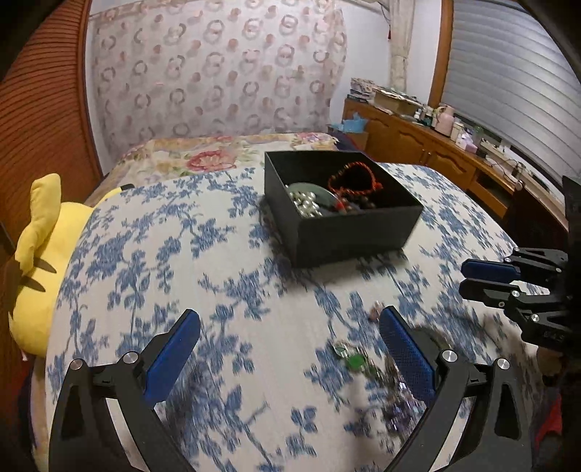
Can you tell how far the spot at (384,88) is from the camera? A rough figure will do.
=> The camera is 143 centimetres from the spot at (384,88).
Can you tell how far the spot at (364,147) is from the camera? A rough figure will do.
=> The camera is 177 centimetres from the spot at (364,147).
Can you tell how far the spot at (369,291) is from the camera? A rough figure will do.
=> The camera is 18 centimetres from the spot at (369,291).
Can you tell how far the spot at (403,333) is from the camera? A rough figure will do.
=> The camera is 8 centimetres from the spot at (403,333).
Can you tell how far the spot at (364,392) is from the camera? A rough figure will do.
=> The camera is 12 centimetres from the spot at (364,392).
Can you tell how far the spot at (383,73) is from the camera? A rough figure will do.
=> The camera is 161 centimetres from the spot at (383,73).
